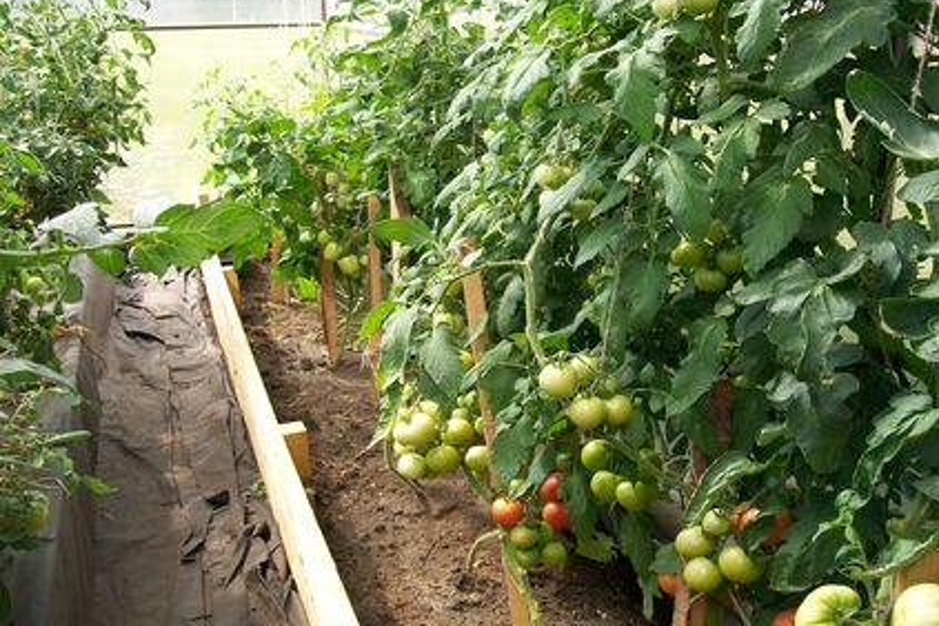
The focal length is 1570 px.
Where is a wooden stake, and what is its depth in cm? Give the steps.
Position in the image: (374, 274)
Endpoints: (374, 198), (376, 396)
Size in pixels = √((376 - 374)² + (396 - 198)²) = 198 px
Actual size ≈ 46.0 cm
Distance = focal length × actual size / size in pixels = 1570 × 46.0 / 198 = 364.7 cm
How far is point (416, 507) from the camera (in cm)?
327.4
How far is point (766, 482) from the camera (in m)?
2.366
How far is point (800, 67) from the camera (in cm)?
227.4
